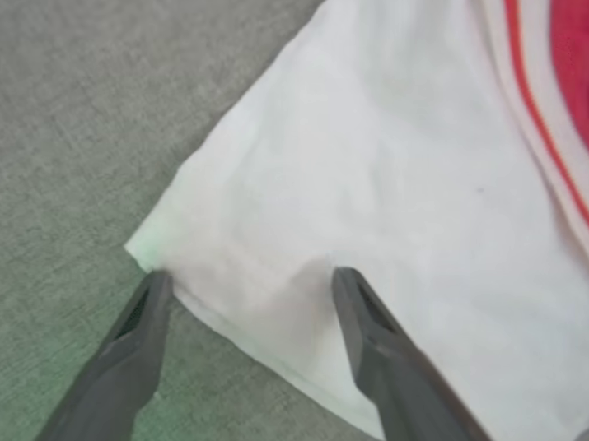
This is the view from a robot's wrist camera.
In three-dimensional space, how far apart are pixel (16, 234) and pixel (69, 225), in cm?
Approx. 1.6 centimetres
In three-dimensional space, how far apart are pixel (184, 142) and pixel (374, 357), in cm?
Approx. 8.7 centimetres
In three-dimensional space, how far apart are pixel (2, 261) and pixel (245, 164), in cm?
Approx. 7.9 centimetres
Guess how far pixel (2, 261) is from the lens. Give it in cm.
Approx. 11.2 centimetres
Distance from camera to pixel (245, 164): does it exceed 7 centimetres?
Yes
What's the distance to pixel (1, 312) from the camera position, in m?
Approx. 0.111 metres
